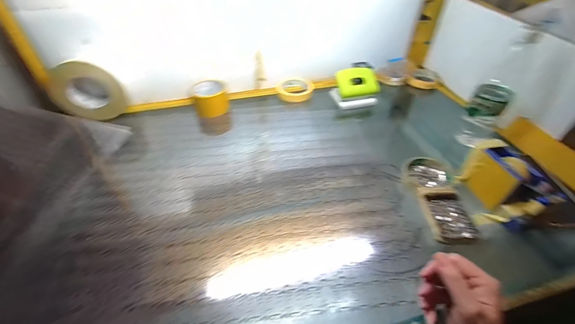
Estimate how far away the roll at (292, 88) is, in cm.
73.7
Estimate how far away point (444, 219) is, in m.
0.424
